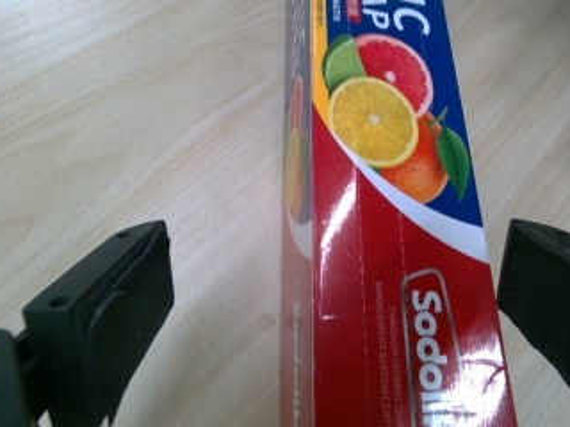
So how far away from us is point 512,276 in this picture? In cm, please. Roughly is fine.
9 cm.
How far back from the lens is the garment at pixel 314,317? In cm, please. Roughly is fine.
Can't see any garment.
Can you tell how far the box at pixel 407,294 is from the camera? In cm, please. Roughly is fine.
10 cm.
in the picture how much farther away point 253,148 is than point 421,287
In cm, please. Roughly is fine.
6 cm.
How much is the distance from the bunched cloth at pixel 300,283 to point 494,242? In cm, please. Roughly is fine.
Not in frame.
